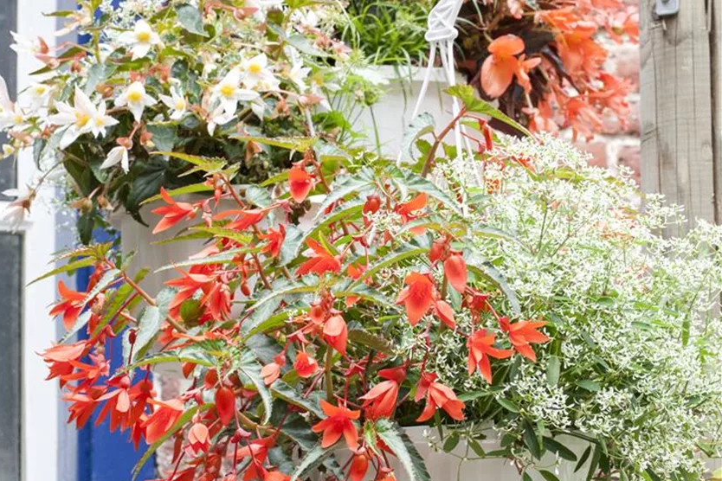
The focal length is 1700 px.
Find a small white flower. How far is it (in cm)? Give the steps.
Location: (80, 118)
Opposite edges: (48, 121), (115, 118)
Apparent size = √((115 - 48)² + (121 - 118)²) = 67 px
Physical size ≈ 6.3 cm
Distance from the camera = focal length × physical size / apparent size = 1700 × 6.3 / 67 = 159.9 cm
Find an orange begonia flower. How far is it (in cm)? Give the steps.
Location: (506, 66)
Opposite edges: (490, 96), (519, 38)
Apparent size = √((519 - 490)² + (96 - 38)²) = 65 px
Physical size ≈ 6.9 cm
Distance from the camera = focal length × physical size / apparent size = 1700 × 6.9 / 65 = 180.5 cm
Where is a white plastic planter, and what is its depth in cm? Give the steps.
Location: (402, 105)
Opposite edges: (364, 135), (444, 73)
Apparent size = √((444 - 364)² + (135 - 73)²) = 101 px
Physical size ≈ 10.8 cm
Distance from the camera = focal length × physical size / apparent size = 1700 × 10.8 / 101 = 181.8 cm
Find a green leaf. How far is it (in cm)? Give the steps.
Location: (211, 259)
Opposite edges: (155, 271), (260, 248)
Apparent size = √((260 - 155)² + (271 - 248)²) = 107 px
Physical size ≈ 8.7 cm
Distance from the camera = focal length × physical size / apparent size = 1700 × 8.7 / 107 = 138.2 cm
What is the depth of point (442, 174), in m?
1.503
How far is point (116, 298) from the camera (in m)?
1.473
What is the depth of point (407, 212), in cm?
140.2
